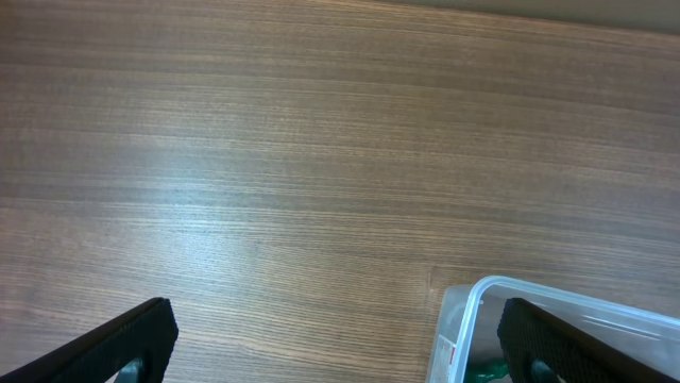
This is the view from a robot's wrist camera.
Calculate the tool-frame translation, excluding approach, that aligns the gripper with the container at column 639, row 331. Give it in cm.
Move 27.3cm right and 17.9cm down.
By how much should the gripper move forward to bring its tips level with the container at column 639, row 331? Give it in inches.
The container at column 639, row 331 is 6.1in ahead.
